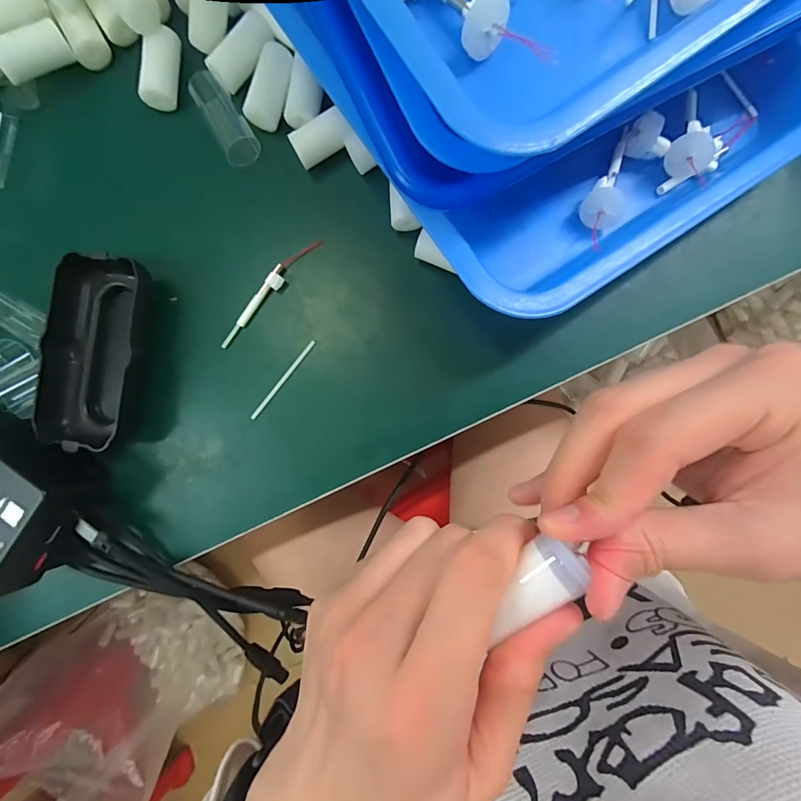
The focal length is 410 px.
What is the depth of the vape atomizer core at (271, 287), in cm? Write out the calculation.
Opposite edges: (317, 241), (221, 348)
Actual size ≈ 8.7 cm
Size in the image = √((317 - 221)² + (348 - 241)²) = 144 px
Depth = focal length × actual size / size in the image = 410 × 8.7 / 144 = 24.8 cm
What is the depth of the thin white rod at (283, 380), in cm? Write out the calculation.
Opposite edges: (315, 340), (251, 420)
Actual size ≈ 6.2 cm
Size in the image = √((315 - 251)² + (420 - 340)²) = 102 px
Depth = focal length × actual size / size in the image = 410 × 6.2 / 102 = 24.9 cm
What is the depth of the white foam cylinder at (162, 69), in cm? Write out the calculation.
Opposite edges: (163, 25), (156, 110)
Actual size ≈ 5.2 cm
Size in the image = √((163 - 156)² + (110 - 25)²) = 85 px
Depth = focal length × actual size / size in the image = 410 × 5.2 / 85 = 25.1 cm
